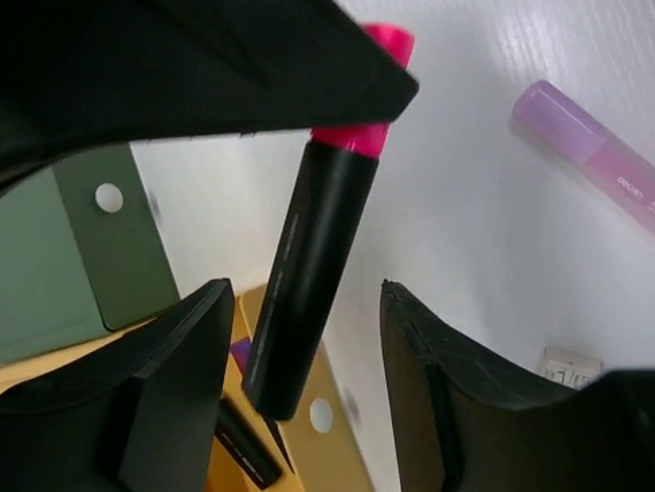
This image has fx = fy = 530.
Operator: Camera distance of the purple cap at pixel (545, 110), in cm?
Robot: 26.4 centimeters
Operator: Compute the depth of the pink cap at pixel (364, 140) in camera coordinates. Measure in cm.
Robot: 12.9 centimeters
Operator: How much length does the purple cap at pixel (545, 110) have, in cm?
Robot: 4.6 centimeters
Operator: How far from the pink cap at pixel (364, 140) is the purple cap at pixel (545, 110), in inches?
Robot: 6.8 inches
